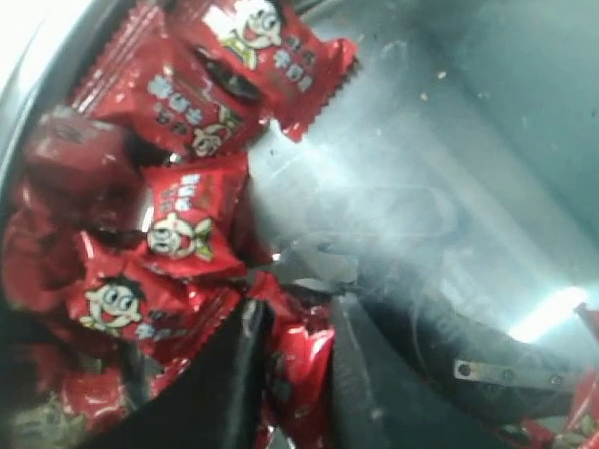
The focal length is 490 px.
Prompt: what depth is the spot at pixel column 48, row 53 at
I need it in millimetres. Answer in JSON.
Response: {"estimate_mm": 99}

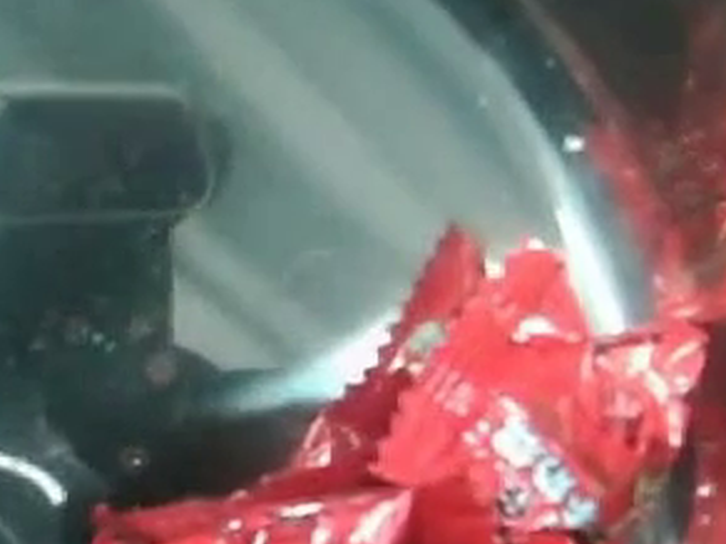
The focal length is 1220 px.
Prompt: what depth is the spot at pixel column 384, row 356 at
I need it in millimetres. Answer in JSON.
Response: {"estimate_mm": 131}

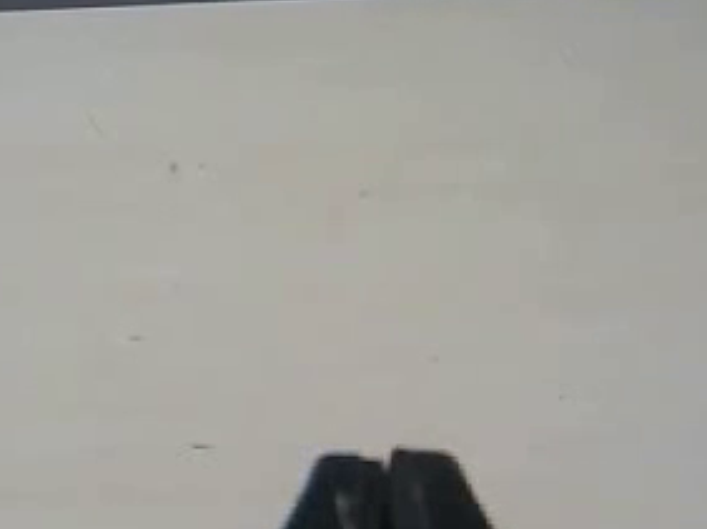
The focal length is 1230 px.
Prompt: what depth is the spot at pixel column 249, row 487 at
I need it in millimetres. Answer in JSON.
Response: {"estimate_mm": 371}

